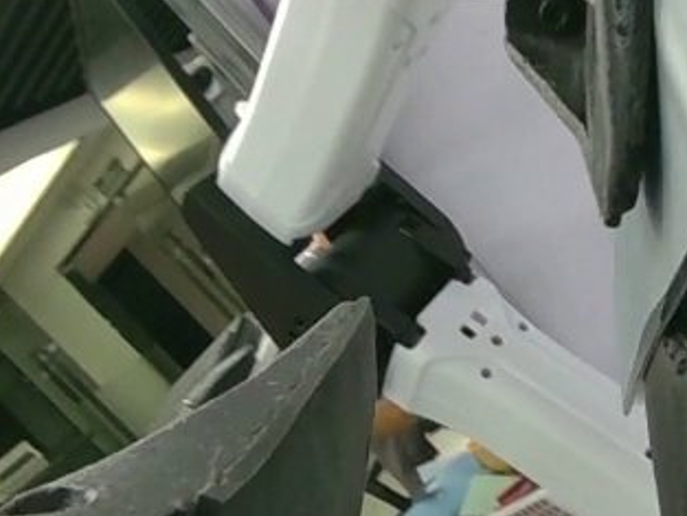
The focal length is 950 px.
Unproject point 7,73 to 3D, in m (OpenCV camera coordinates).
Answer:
(-1.429, -0.813, 4.423)

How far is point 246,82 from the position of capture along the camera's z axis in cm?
81.2

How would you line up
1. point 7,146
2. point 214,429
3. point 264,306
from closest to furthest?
point 214,429
point 264,306
point 7,146

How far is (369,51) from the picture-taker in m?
0.374

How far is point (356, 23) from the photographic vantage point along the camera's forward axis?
1.191 feet

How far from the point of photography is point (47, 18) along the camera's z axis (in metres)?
4.284

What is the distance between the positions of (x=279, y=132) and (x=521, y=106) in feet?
1.157

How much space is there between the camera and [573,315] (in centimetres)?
80.1

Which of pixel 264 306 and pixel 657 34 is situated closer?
pixel 657 34

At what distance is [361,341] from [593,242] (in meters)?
0.663

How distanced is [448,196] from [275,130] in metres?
0.401

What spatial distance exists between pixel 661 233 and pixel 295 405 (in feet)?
0.172

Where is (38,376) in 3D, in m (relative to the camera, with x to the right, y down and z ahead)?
(-1.455, 0.573, 5.037)

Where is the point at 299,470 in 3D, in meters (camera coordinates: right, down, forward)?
(-0.004, 0.020, 0.094)

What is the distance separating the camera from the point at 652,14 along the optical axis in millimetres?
127

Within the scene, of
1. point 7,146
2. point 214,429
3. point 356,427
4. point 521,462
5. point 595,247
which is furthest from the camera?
point 7,146

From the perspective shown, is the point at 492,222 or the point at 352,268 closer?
the point at 352,268

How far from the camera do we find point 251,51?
0.803 metres

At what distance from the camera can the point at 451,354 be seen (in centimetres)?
44.9

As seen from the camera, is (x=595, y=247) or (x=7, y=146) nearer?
(x=595, y=247)

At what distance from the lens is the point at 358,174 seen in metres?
0.446

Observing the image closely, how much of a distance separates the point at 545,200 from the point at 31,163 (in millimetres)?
4343
